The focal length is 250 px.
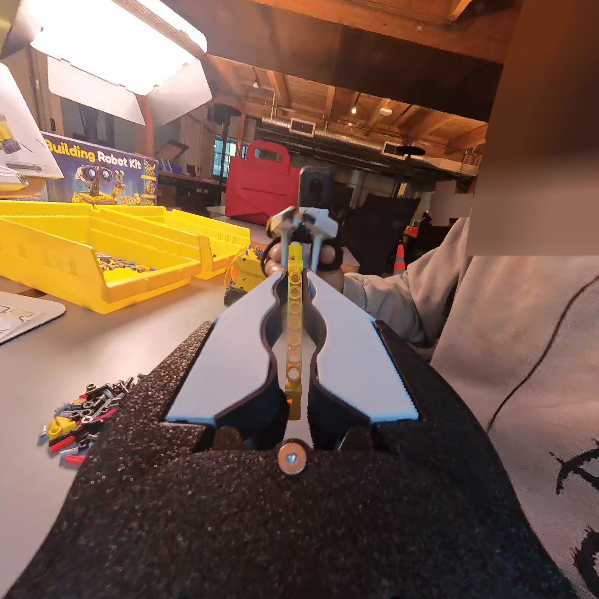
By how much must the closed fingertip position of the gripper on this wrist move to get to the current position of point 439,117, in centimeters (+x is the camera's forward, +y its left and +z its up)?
(472.7, -272.3, 351.4)

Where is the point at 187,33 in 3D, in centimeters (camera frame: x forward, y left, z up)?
(45.5, 20.4, 48.1)

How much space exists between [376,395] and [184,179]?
12.777 feet

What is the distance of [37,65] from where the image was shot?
2.804 meters

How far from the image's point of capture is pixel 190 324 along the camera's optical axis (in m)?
0.390

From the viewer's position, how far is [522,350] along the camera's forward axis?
214 mm

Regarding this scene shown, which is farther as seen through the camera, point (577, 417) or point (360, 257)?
point (360, 257)

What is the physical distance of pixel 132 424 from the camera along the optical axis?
62 millimetres

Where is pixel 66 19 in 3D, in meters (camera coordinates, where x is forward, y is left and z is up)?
(0.421, 0.391, 0.469)

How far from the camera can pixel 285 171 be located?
3.421 ft

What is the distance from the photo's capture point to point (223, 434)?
0.195 feet

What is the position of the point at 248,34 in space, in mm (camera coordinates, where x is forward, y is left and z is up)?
(3160, 638, 3329)

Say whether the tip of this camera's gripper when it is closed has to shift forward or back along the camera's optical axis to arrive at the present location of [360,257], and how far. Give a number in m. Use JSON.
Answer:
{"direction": "forward", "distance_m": 1.177}

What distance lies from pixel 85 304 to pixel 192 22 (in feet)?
1.746

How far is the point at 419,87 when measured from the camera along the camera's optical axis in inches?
127.48

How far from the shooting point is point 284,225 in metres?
0.206

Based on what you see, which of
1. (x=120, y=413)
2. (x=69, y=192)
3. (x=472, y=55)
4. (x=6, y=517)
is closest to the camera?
(x=120, y=413)

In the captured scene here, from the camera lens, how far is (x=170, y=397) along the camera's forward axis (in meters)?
0.068

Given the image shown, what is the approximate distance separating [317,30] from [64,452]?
4.505 metres

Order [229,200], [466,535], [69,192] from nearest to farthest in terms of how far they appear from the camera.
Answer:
[466,535], [69,192], [229,200]

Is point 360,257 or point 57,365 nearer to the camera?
point 57,365

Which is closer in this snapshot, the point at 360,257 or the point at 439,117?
the point at 360,257

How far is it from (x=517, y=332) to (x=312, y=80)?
420.7 centimetres

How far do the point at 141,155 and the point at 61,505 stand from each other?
733mm

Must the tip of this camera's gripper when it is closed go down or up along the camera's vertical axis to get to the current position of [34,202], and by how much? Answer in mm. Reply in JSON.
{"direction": "up", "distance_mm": 163}

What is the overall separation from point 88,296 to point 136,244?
222mm

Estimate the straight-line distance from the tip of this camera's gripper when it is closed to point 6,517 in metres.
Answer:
0.230
